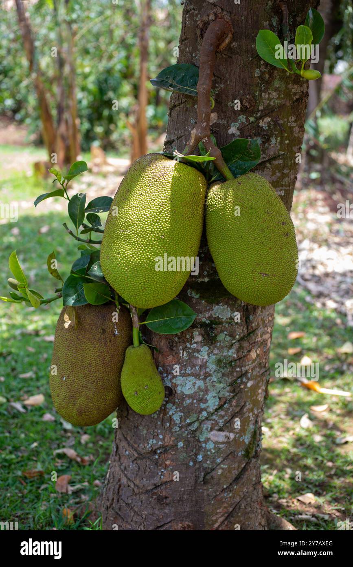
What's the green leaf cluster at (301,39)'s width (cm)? Around 16.1 cm, I'd say.
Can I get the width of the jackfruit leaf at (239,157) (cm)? Roughly 8.2 cm.
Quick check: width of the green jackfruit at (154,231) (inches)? My estimate is 8.5 in.
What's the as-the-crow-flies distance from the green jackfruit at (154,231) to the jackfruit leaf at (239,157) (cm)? It comes to 31.7 cm.
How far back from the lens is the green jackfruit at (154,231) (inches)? Depth: 68.1 in.
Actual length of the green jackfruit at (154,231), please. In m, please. Around 0.342 m, longest side.
